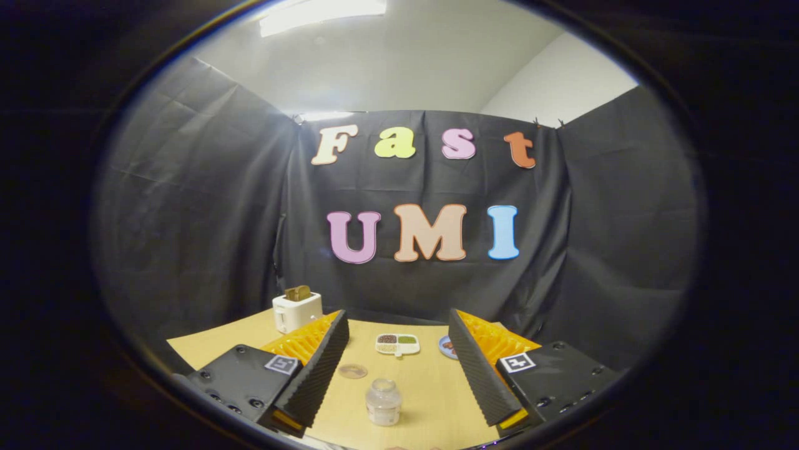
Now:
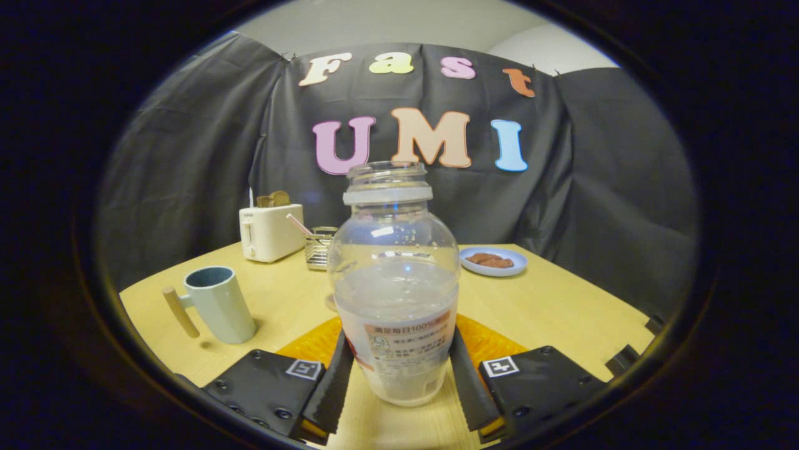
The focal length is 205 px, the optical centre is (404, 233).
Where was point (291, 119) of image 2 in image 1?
[307, 202]
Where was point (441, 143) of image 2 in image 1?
[439, 239]
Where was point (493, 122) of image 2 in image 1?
[489, 209]
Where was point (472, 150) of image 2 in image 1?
[467, 242]
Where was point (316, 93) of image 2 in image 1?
[328, 176]
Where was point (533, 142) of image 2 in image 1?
[528, 223]
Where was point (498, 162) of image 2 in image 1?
[491, 252]
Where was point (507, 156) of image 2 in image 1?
[500, 245]
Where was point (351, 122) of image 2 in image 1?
[359, 216]
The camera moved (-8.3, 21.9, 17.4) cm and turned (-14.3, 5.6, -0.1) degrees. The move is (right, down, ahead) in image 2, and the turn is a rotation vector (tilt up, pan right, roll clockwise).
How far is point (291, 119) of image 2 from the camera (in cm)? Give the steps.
Same point in image 1: (307, 202)
Lens distortion: too large to triangulate
Estimated depth ≈ 79.4 cm
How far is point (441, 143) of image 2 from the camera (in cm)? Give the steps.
Same point in image 1: (439, 239)
Lens distortion: too large to triangulate
Estimated depth ≈ 77.1 cm
